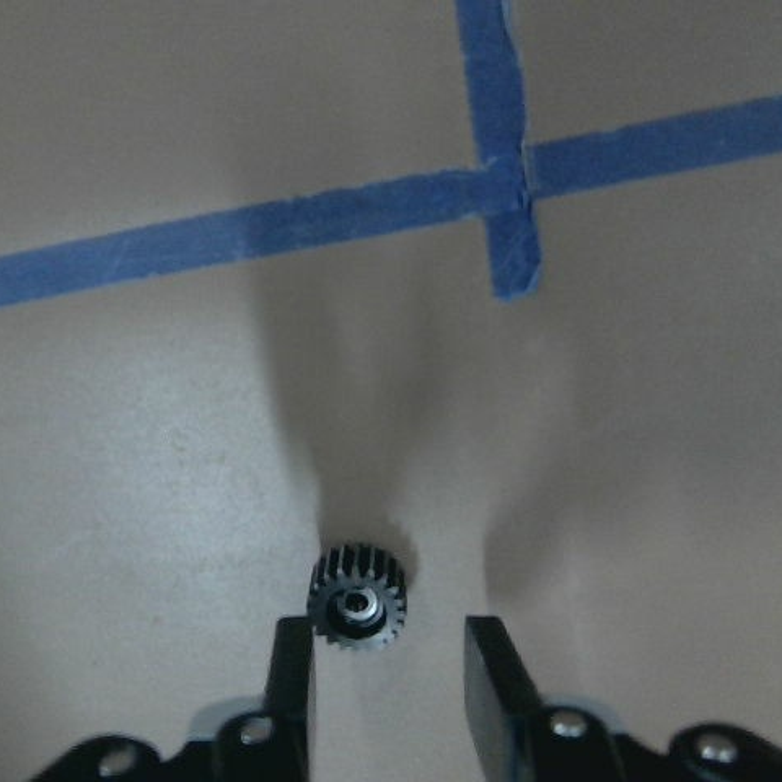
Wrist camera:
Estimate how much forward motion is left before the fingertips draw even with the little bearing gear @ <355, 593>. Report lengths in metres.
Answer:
0.006 metres
